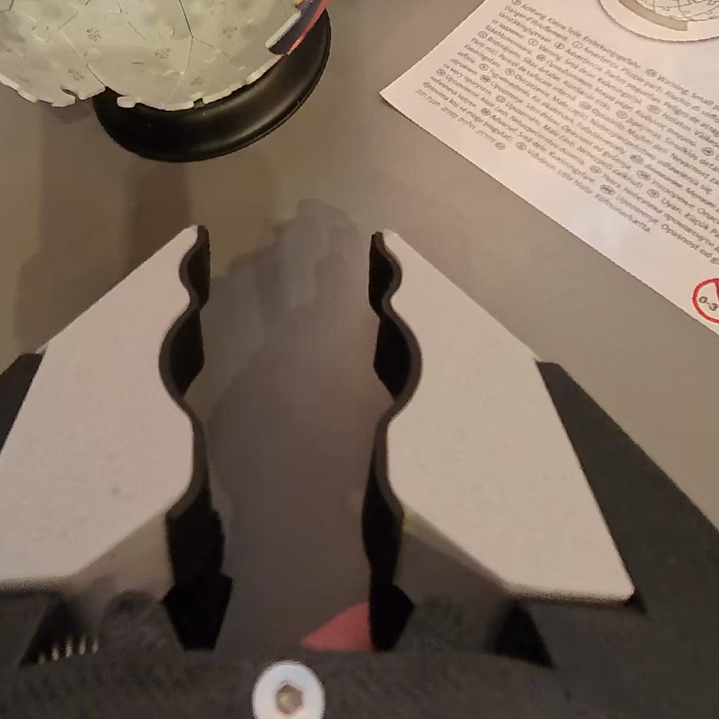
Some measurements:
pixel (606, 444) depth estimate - 86 mm.
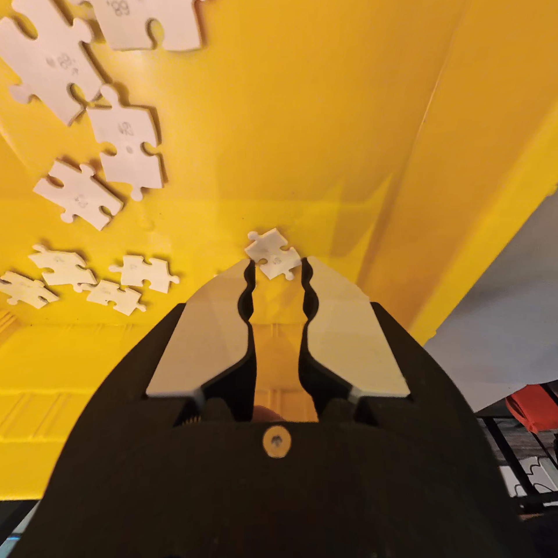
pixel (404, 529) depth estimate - 38 mm.
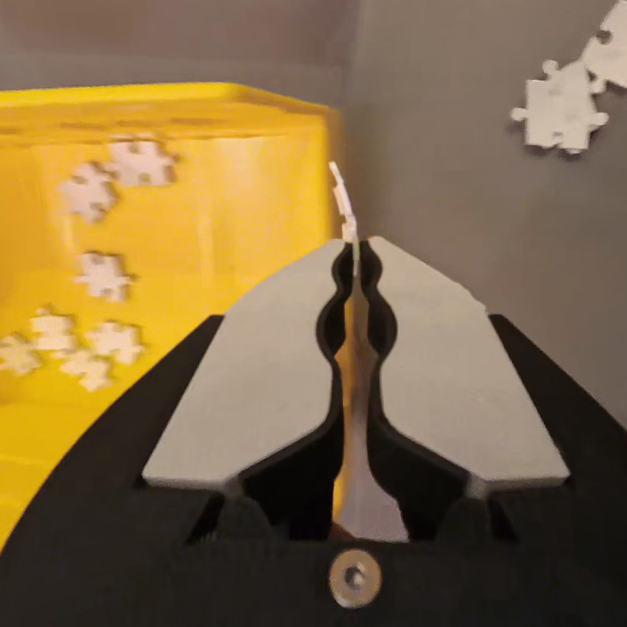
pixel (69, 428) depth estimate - 321 mm.
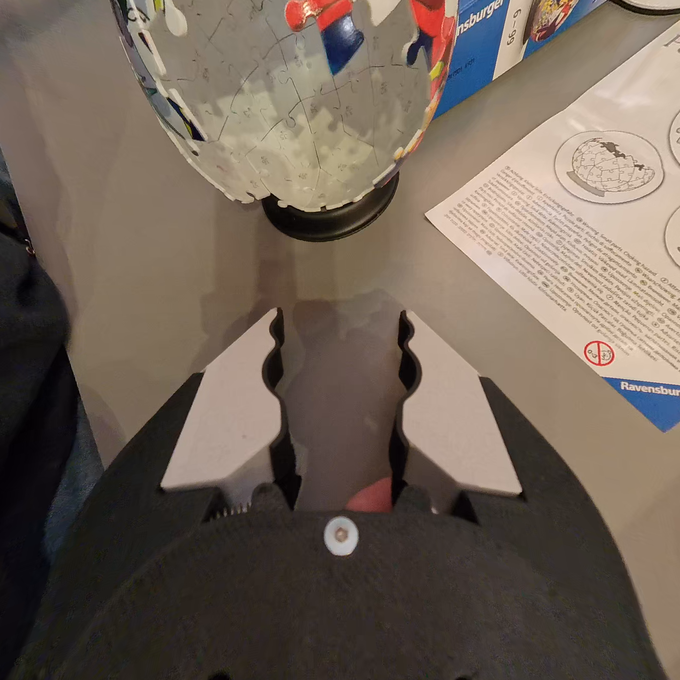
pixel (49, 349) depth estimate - 173 mm.
